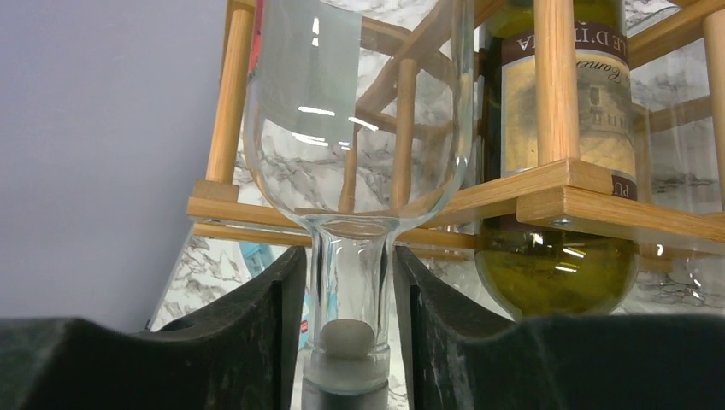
quick q: the bottle at pixel (x=350, y=282) under 5.5 cm from the cam? Reply YES or NO.
NO
Say the depth of the rack at pixel (x=556, y=192). (Unit: centimetres)
11.3
Depth-wise, which is further back, the point at (x=301, y=178) or the point at (x=582, y=153)?
point at (x=582, y=153)
